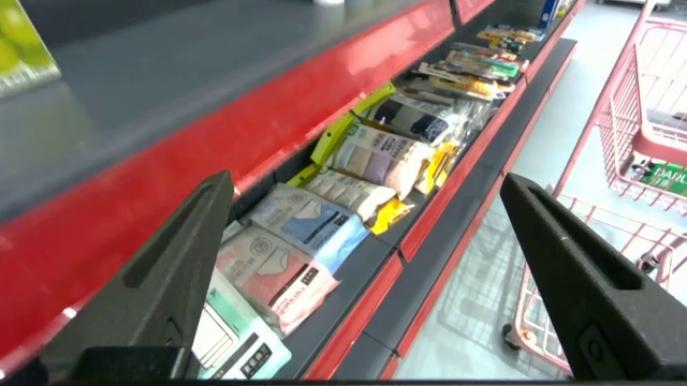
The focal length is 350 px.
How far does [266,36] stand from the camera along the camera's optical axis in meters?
0.235

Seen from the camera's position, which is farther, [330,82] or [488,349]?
[488,349]

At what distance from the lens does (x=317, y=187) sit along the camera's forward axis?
727mm

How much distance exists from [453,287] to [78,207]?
1.185m

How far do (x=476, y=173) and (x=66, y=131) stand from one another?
1375 mm

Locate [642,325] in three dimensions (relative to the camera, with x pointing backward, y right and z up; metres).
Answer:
(-0.073, 0.061, -0.026)

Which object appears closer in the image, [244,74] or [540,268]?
[540,268]

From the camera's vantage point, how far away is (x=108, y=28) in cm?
27.0

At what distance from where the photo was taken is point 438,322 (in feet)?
3.622

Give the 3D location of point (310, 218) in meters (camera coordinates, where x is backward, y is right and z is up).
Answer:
(-0.641, -0.061, -0.036)

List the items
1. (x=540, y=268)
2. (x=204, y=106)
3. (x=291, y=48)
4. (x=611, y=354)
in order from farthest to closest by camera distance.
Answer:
(x=291, y=48) > (x=204, y=106) > (x=540, y=268) > (x=611, y=354)

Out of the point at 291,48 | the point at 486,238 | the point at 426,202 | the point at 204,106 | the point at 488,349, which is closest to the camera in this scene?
the point at 204,106

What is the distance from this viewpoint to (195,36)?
0.798ft

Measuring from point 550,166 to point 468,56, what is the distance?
79.6cm

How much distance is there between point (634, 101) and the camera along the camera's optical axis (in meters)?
0.663

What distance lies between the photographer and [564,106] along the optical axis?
6.663 ft

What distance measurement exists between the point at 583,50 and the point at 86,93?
313.9 cm

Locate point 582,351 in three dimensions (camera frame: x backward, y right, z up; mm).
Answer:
(-88, 59, -38)

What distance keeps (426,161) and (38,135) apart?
2.171ft

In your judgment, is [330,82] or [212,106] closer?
[212,106]

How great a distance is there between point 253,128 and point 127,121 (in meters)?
0.060

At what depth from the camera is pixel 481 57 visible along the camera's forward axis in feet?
4.035

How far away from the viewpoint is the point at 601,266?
0.090 metres
